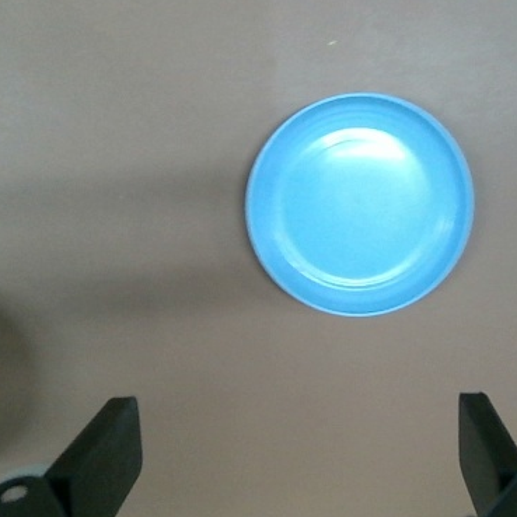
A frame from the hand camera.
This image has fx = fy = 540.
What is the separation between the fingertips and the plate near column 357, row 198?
32.9 centimetres

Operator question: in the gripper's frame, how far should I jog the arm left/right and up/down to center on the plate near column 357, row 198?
3.4 centimetres right / 3.0 centimetres up

